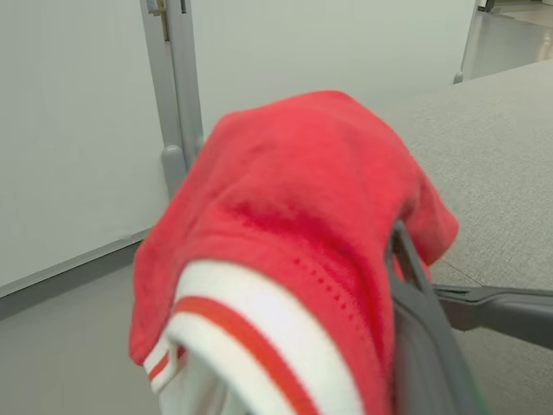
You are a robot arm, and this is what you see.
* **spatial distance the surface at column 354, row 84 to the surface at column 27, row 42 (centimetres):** 67.9
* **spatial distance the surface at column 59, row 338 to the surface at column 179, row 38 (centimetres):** 53.4
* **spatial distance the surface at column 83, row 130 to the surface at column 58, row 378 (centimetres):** 38.0
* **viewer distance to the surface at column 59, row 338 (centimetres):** 75.9
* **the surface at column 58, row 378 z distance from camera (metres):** 0.698
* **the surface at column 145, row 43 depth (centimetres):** 72.6
